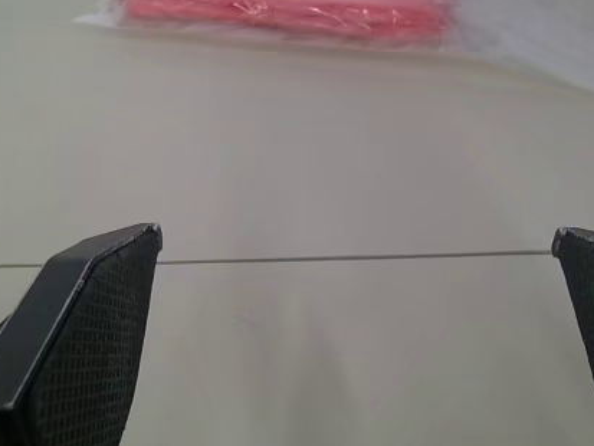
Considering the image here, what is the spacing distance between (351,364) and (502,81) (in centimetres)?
22.6

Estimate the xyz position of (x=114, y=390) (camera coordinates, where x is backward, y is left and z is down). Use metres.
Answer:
(-0.076, 0.025, 0.023)

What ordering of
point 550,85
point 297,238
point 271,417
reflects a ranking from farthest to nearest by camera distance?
point 550,85 > point 297,238 > point 271,417

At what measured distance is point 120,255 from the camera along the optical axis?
8.0cm

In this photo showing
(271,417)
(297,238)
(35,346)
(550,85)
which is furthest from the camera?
(550,85)

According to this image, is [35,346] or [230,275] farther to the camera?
[230,275]

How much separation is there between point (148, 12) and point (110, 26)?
1.29 inches

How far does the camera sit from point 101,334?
7.2 centimetres

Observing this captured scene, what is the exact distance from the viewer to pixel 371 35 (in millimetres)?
362

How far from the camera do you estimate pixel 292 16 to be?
36.0 cm

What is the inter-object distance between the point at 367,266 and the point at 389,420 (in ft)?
0.208

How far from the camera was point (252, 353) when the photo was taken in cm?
17.8

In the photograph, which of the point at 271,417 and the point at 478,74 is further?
the point at 478,74

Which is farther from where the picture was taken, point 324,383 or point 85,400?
point 324,383

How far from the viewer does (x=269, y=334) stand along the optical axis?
185 millimetres

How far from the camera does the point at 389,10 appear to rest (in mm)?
362

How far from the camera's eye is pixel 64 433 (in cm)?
6.3

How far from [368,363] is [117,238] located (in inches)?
4.40

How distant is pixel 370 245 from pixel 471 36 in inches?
8.32

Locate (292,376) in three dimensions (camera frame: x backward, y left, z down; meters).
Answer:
(-0.173, 0.001, 0.046)

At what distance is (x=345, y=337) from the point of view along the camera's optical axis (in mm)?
185

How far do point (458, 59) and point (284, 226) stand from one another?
0.626 ft

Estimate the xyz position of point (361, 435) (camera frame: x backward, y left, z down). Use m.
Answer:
(-0.158, -0.018, 0.058)
